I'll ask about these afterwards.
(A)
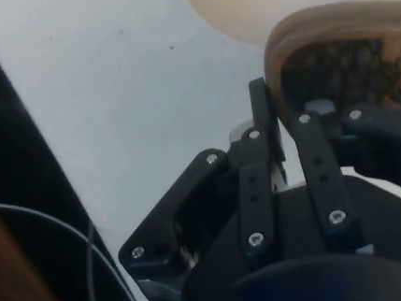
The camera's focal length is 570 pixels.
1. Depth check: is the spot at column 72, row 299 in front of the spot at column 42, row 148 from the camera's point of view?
No
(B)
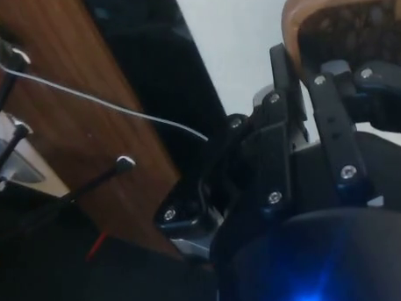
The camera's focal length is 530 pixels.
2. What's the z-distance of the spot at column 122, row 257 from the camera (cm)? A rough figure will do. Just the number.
136
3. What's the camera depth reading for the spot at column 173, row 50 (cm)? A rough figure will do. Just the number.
66
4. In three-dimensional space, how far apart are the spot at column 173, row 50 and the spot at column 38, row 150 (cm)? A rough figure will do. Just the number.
64
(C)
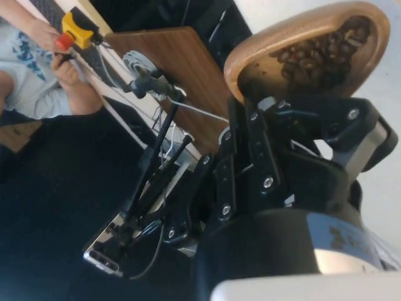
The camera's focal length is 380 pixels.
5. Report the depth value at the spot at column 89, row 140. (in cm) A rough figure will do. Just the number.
260
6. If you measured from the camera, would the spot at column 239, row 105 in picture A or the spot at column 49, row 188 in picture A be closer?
spot at column 239, row 105 in picture A
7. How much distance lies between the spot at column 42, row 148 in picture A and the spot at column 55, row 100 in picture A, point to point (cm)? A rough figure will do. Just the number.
10
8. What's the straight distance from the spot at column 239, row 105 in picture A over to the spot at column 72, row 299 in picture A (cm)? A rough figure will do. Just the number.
68
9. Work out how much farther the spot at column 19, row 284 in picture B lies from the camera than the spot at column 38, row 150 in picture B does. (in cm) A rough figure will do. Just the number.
20
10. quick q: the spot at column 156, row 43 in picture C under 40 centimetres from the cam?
No
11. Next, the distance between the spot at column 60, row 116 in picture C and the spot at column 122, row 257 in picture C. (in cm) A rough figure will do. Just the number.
108
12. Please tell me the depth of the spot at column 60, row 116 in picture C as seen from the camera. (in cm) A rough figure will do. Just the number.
180
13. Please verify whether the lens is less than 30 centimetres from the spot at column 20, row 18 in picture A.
No
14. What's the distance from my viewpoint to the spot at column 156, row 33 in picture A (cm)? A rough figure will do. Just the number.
48
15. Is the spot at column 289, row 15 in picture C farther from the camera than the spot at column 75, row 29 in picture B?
No
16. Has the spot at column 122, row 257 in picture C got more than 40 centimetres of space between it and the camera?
Yes
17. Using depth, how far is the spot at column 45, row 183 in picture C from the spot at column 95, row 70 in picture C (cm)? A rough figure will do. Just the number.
145
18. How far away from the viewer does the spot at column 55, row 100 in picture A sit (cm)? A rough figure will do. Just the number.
57
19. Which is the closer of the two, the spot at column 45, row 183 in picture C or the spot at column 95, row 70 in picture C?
spot at column 95, row 70 in picture C
